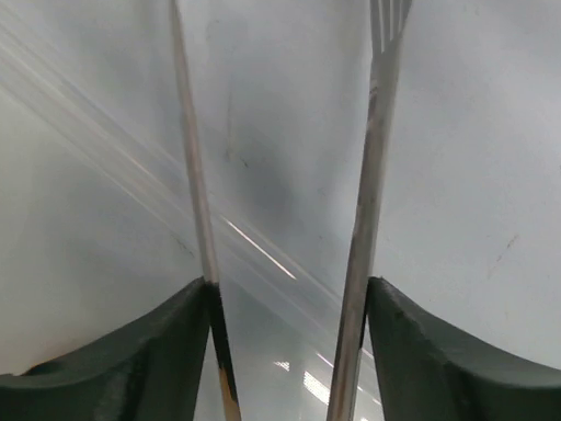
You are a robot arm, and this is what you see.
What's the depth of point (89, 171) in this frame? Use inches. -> Approximately 6.3 in.
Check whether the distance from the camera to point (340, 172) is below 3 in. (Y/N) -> N.
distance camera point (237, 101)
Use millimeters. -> Approximately 168 mm.
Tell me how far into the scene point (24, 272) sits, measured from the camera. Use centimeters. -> Approximately 15.6 cm.
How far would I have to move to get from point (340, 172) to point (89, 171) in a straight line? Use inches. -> Approximately 3.8 in.
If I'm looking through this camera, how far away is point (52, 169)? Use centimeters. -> Approximately 15.7 cm.
